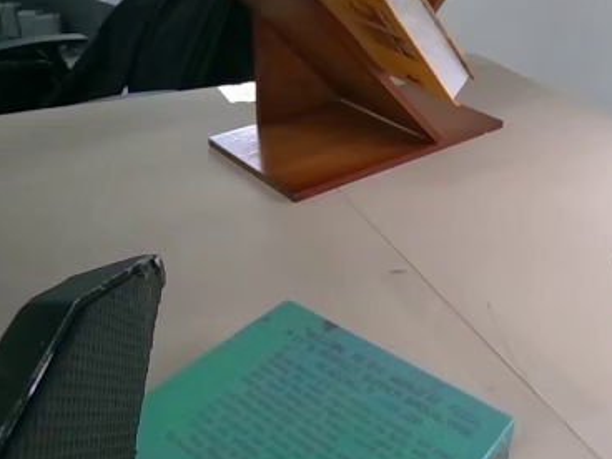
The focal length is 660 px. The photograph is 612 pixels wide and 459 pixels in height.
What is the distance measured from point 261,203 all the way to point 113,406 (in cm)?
50.1

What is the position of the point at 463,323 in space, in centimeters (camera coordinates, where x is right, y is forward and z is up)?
(10.5, 43.6, -6.3)

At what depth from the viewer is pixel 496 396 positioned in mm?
379

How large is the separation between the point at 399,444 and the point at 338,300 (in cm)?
15.7

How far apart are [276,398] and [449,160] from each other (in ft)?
1.228

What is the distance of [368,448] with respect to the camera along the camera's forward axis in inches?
12.49

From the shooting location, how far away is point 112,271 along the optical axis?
90 mm

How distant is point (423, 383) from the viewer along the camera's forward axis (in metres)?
0.349

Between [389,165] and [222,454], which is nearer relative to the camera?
[222,454]

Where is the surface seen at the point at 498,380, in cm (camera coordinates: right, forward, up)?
(11.6, 39.0, -9.0)

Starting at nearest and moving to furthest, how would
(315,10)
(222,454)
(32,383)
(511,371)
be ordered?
1. (32,383)
2. (222,454)
3. (511,371)
4. (315,10)

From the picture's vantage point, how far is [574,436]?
1.147ft

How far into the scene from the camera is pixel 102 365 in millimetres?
80

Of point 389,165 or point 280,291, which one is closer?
point 280,291

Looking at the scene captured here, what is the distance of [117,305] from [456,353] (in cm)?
35.3

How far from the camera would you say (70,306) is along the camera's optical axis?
0.252 feet

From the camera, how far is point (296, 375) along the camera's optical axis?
361 mm

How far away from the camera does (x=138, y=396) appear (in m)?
0.094

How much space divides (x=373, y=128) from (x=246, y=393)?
41.3cm

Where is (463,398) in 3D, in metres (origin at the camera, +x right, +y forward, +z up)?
(0.082, 0.339, -0.088)

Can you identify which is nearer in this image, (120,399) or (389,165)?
(120,399)

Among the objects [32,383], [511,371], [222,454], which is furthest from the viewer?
[511,371]

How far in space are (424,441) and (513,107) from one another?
570 millimetres
